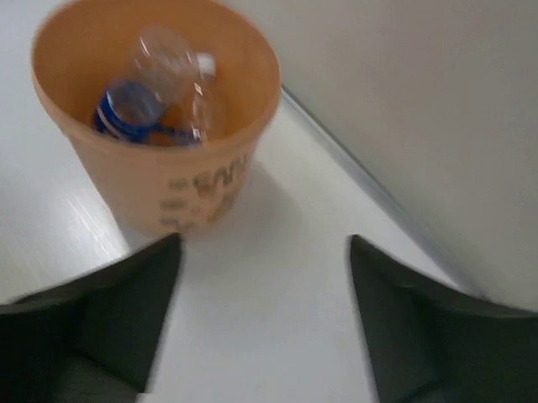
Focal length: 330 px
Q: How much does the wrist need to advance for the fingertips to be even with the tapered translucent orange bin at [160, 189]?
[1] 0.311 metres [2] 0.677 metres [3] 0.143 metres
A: 3
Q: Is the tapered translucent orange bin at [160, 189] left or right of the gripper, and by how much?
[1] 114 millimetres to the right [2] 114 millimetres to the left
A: 2
